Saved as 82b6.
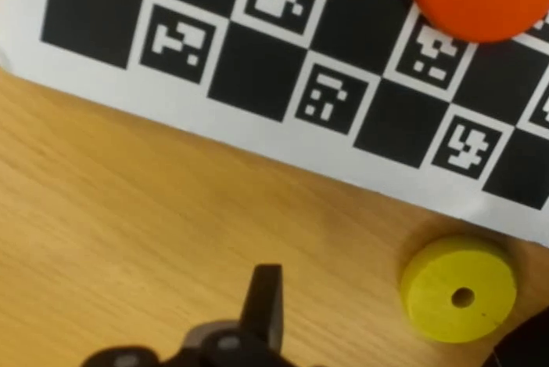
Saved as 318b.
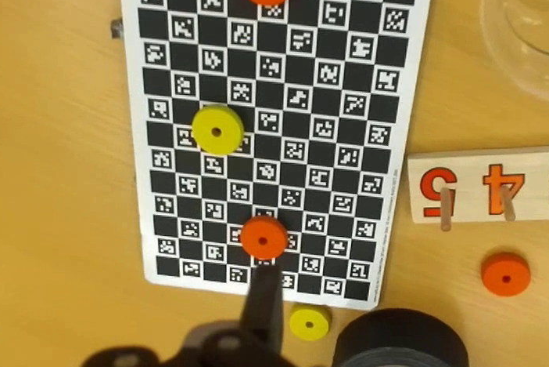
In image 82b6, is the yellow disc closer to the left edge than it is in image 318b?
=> no
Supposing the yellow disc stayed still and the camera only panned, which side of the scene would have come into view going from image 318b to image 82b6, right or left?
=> left
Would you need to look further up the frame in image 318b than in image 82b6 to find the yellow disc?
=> yes
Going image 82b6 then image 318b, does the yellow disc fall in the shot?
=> no
